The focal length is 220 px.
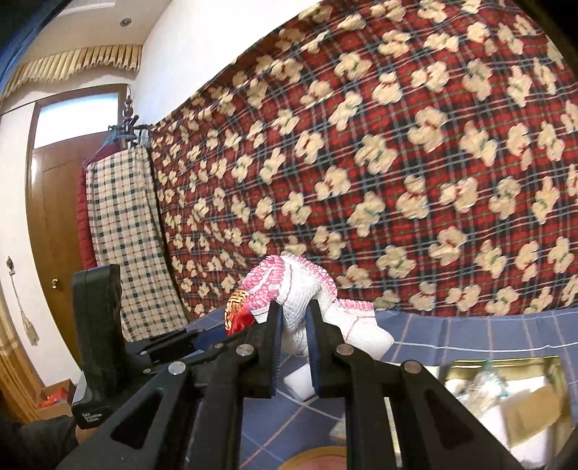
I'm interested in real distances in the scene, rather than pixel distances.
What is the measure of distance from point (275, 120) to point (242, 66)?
21.2 centimetres

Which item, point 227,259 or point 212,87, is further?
point 227,259

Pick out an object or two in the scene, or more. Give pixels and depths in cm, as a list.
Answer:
- white sock (300, 307): 11.4 cm

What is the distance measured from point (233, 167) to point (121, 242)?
2.428 ft

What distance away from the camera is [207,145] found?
63.6 centimetres

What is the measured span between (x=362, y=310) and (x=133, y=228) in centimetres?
110.3

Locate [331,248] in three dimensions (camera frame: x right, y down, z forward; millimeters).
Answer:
(84, 0, 469)

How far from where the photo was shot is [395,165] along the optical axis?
1.097 ft

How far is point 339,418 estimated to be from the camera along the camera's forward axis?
0.229 metres

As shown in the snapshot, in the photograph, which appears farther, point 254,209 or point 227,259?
point 227,259

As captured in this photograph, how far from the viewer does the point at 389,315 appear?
0.430 m

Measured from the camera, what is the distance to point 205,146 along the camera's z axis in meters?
0.643

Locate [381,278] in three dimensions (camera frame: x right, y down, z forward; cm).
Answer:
(18.5, 6.1, 43.0)

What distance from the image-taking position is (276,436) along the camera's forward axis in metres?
0.215

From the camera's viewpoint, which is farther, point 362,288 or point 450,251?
point 362,288

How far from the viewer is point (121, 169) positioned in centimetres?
80.4

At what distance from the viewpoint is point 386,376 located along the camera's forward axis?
0.211 ft

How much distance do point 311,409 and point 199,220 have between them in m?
0.708
